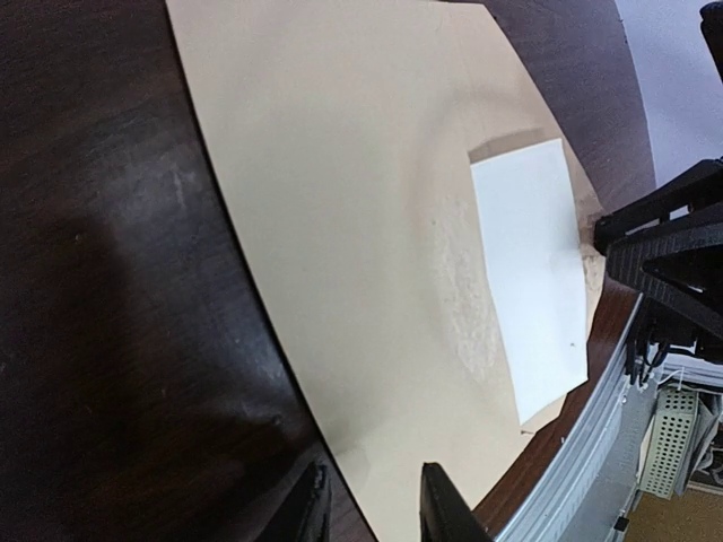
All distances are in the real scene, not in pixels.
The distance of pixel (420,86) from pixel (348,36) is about 32 mm.
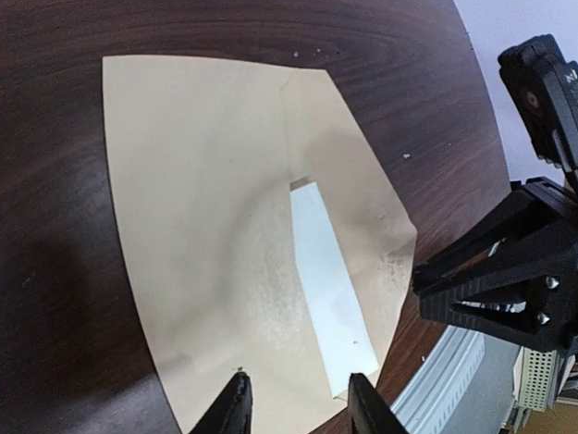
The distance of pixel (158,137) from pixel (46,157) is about 50 mm.
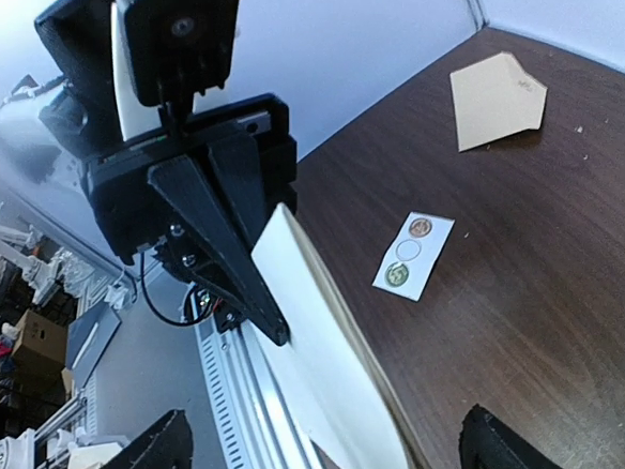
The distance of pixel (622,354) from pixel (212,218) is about 371 mm.
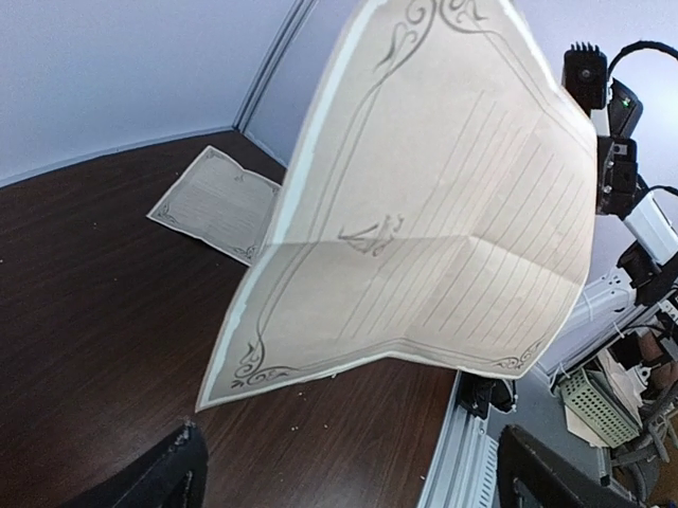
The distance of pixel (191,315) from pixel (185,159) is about 352 mm.
